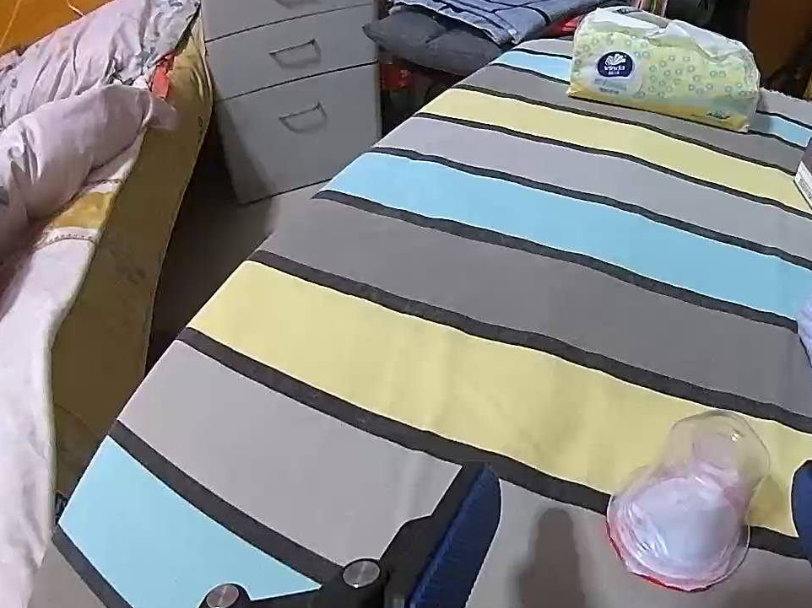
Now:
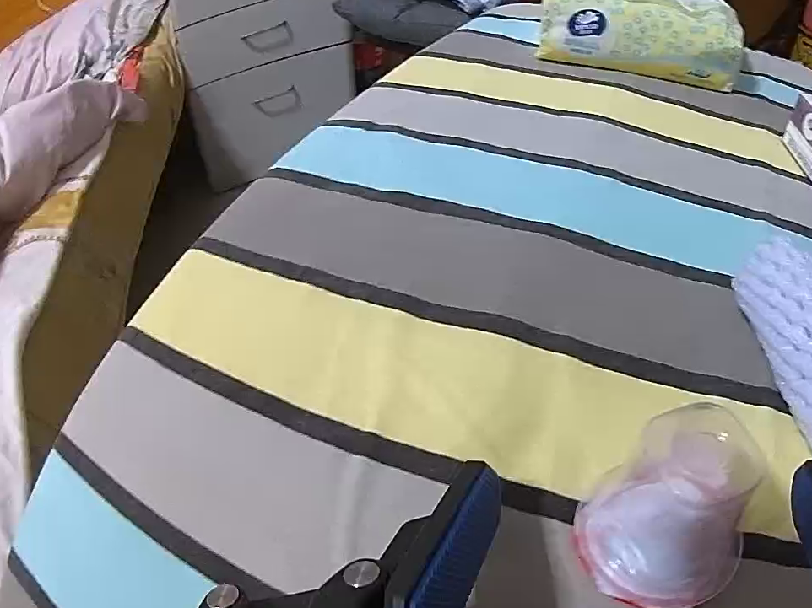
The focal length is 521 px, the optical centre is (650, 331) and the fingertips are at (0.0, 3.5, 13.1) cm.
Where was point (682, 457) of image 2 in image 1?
[701, 456]
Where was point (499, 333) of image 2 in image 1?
[541, 350]
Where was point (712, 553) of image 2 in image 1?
[725, 540]
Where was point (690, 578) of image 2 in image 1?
[705, 561]
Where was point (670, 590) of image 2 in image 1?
[687, 571]
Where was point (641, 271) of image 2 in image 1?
[666, 300]
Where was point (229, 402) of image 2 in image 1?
[293, 401]
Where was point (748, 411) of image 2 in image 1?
[758, 422]
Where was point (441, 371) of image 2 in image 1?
[489, 381]
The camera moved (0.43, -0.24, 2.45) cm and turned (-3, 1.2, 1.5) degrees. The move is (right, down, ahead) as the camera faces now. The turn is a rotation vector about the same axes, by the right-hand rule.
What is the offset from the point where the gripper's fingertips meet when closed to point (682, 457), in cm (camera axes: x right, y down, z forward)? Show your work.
In image 1: (701, 456)
Lens distortion: small
Corrected for the turn = (701, 456) rotated by (3, -1.2, -1.5) degrees = (692, 426)
Disparity in y = 426 - 457 = -31 px
Pixels from centre = 426 - 331 = 95 px
Depth = (focal length * move down - pixels from centre * move ahead) / disparity = (521 * (-0.24) - 95 * 2.45) / (-31) = (-125.04 - 232.75) / (-31) = -357.79 / (-31) = 11.5 cm
Right of the camera = (x - centre x) * depth / focal length = (682 - 650) * 11.5 / 521 = 0.7 cm
Down from the camera = (y - centre y) * depth / focal length = (457 - 331) * 11.5 / 521 = 2.8 cm
Offset = (right, down, depth) - fingertips = (0.7, 2.8, 11.5) - (0.0, 3.5, 13.1) = (0.7, -0.7, -1.6) cm
Is that point where the fingertips would close? maybe
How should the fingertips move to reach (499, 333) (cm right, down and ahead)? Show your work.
In image 1: (541, 350)
Lens distortion: small
Corrected for the turn = (541, 350) rotated by (3, -1.2, -1.5) degrees = (530, 326)
Disparity in x = 530 - 499 = 31 px
Pixels from centre = 530 - 650 = -120 px
Depth = (focal length * move right - pixels from centre * move ahead) / disparity = (521 * 0.43 - (-120) * 2.45) / 31 = (224.03 - (-294)) / 31 = 518.03 / 31 = 16.7 cm
Right of the camera ≈ -5.0 cm
Down from the camera ≈ 0.1 cm
Offset = (right, down, depth) - fingertips = (-5.0, 0.1, 16.7) - (0.0, 3.5, 13.1) = (-5.0, -3.4, 3.6) cm
Is that point where the fingertips would close? no
